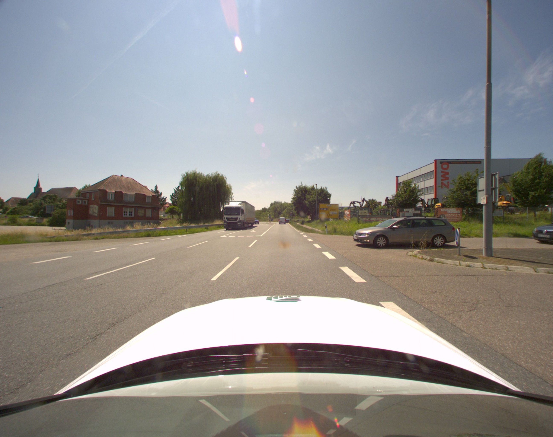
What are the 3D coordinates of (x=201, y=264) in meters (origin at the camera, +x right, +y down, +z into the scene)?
(-2.67, 1.57, 6.95)

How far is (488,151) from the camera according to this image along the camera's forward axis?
23.7ft

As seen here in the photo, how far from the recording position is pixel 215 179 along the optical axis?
51.7m

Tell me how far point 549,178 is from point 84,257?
41926mm

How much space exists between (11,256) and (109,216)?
4424 cm

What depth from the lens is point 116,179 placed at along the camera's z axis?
1978 inches

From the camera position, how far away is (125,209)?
161 ft

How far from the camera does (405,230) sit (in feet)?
32.1

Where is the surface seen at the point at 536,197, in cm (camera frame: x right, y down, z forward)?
(2994, -232, 2416)

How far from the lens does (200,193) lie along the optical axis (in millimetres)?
50993

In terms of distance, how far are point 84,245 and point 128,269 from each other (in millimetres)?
10453

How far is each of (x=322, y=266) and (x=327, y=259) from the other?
94 cm

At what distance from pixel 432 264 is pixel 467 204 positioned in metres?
25.9

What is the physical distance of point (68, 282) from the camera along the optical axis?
198 inches

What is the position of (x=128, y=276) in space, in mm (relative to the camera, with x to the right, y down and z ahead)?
(-4178, 1604, 5707)

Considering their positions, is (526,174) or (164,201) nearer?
(526,174)

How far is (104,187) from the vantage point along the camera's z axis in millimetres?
46129

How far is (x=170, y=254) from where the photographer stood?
917 cm

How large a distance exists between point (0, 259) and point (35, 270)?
16.2ft

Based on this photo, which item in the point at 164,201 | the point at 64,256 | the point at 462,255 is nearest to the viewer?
the point at 462,255

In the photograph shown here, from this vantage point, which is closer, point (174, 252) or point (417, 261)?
point (417, 261)

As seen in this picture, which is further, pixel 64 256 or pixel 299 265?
pixel 64 256

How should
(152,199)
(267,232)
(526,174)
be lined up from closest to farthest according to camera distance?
(267,232) → (526,174) → (152,199)
